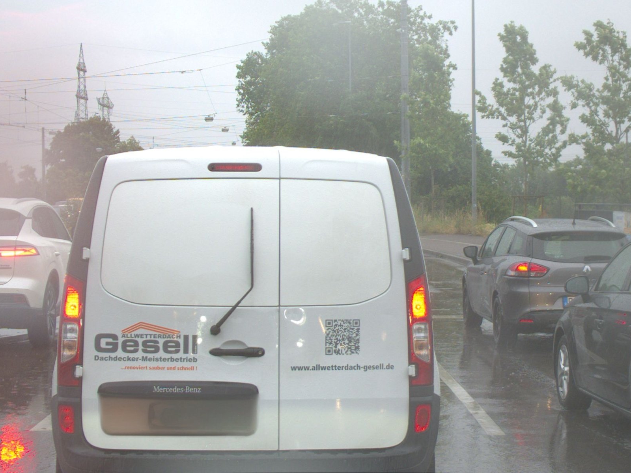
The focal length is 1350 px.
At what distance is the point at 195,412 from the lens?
5.74 metres

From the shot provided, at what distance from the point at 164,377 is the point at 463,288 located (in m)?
1.34

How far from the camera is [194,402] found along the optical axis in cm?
578

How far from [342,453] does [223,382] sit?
1.94ft

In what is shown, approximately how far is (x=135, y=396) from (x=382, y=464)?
110cm

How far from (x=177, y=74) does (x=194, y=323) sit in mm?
1060

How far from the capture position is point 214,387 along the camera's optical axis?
5.77m

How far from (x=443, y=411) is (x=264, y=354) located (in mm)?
809

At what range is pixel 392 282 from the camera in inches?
229

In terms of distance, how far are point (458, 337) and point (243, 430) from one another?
101cm

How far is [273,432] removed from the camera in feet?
18.8

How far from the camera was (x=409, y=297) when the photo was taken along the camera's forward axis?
230 inches

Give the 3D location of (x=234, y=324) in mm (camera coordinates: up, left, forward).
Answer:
(-372, 348, 5771)

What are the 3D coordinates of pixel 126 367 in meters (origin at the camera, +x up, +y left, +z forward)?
(-0.56, 0.81, 5.79)

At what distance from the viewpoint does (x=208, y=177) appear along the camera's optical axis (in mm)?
5834

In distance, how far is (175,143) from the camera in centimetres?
579

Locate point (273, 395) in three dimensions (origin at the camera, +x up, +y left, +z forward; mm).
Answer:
(-674, 178, 5756)

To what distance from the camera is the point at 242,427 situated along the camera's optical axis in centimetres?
573
